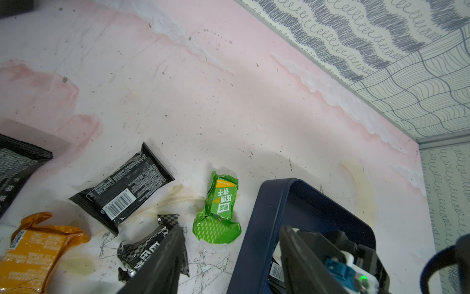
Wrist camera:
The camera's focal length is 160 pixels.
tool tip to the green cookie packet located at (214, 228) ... 104 millimeters
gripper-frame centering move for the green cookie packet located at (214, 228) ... left by 19 millimeters, down by 79 millimeters
